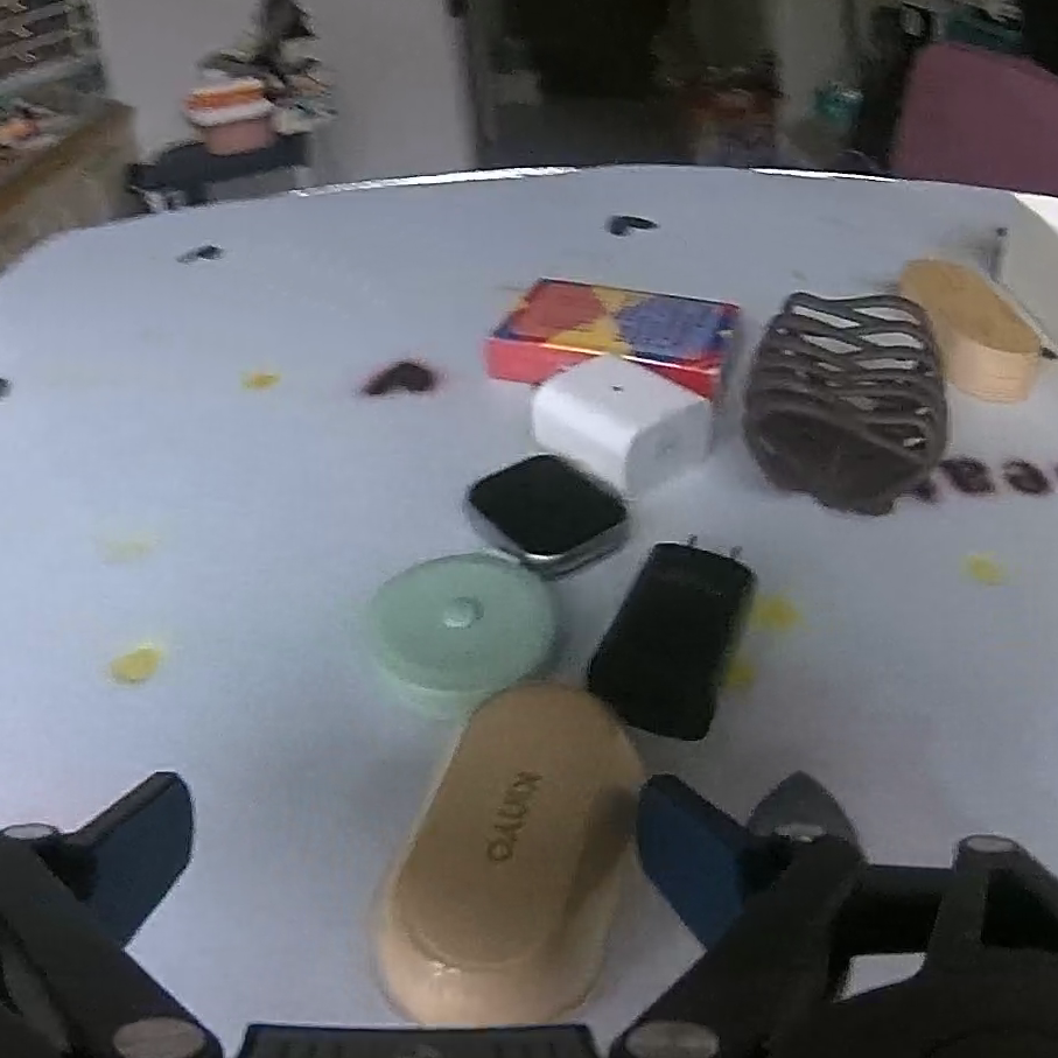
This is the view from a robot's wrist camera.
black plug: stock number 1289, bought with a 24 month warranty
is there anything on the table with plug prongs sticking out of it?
yes, the black plug
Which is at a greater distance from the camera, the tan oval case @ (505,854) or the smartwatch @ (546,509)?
smartwatch
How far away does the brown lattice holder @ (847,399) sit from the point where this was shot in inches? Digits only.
8.9
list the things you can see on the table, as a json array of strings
["red, blue and yellow box", "white rounded block", "square watch-like item with a black face", "mint green round disc", "black plug with prongs", "tan oval case", "dark brown slatted hair clip", "light wooden oval item"]
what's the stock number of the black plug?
the black plug's stock number is 1289.
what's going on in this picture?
a gripper is over a pale table with heart and yellow markings, where a bunch of small items like a tan oval case, a mint green disc and a colourful box are laid out.
